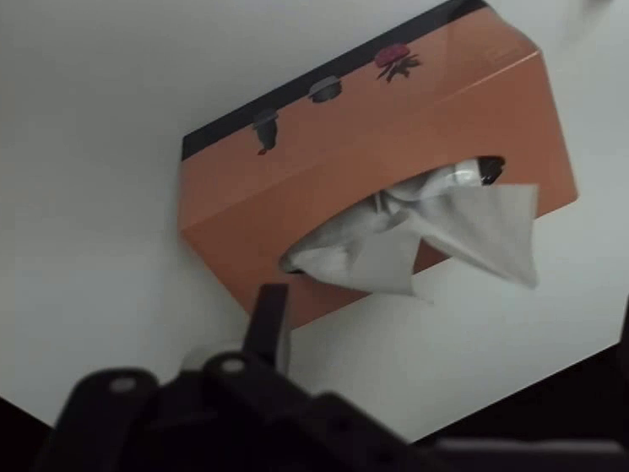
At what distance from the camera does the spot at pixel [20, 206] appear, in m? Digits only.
0.49
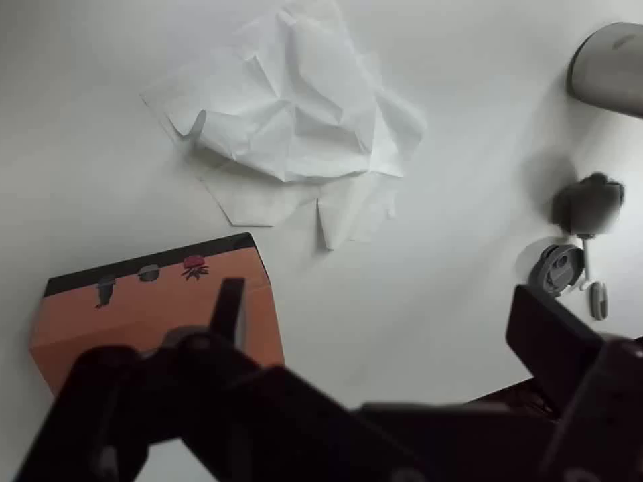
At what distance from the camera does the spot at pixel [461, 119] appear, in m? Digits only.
0.62
